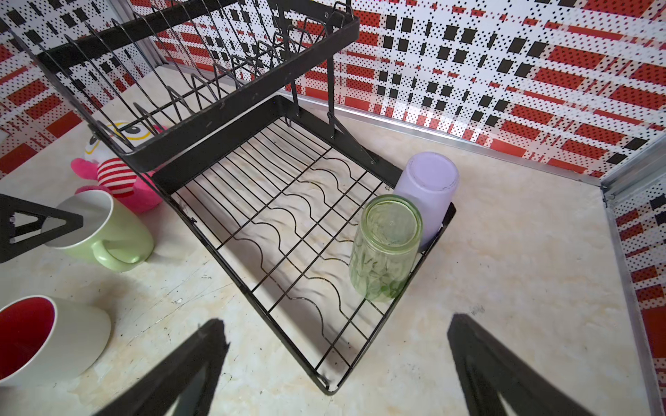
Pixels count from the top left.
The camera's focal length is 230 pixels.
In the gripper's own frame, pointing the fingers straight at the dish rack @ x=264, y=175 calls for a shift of 140 millimetres to the left and 67 millimetres down.
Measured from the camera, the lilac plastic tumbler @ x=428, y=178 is 274 millimetres away.
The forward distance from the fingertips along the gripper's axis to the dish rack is 364 millimetres.
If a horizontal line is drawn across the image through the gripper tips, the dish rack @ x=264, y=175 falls above it.
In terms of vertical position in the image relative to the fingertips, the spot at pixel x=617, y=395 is further down.
